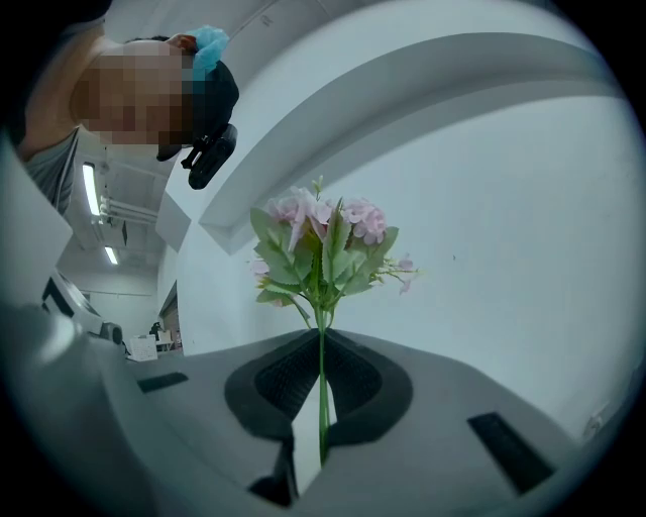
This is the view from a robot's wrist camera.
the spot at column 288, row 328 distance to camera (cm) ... 43
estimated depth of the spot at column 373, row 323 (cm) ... 30
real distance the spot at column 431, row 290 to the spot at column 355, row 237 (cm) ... 25
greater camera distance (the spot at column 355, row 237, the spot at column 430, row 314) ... spot at column 430, row 314
